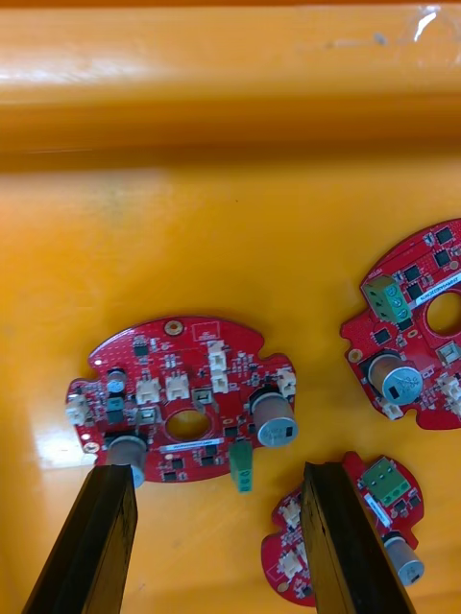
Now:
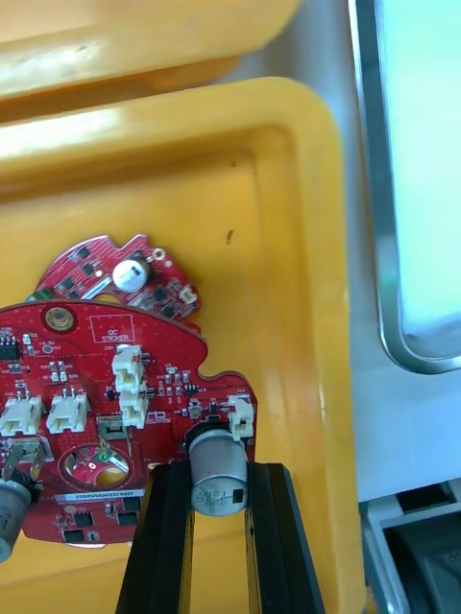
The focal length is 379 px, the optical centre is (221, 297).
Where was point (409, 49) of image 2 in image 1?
out of view
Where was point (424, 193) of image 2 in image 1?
out of view
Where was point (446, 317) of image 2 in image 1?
out of view
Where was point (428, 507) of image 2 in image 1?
out of view
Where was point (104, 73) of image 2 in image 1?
out of view
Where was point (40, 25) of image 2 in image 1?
out of view
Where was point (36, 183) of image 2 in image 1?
[425, 134]
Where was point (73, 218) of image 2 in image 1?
[443, 188]
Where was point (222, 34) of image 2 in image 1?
out of view
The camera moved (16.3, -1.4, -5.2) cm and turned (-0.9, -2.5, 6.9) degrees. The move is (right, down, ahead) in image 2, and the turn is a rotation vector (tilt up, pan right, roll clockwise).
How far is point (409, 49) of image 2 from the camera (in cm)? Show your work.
In image 1: out of view, so can't triangulate
Depth by eye ≈ 18.2 cm
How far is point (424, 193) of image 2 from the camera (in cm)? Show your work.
In image 1: out of view, so can't triangulate
Depth by eye ≈ 20.7 cm
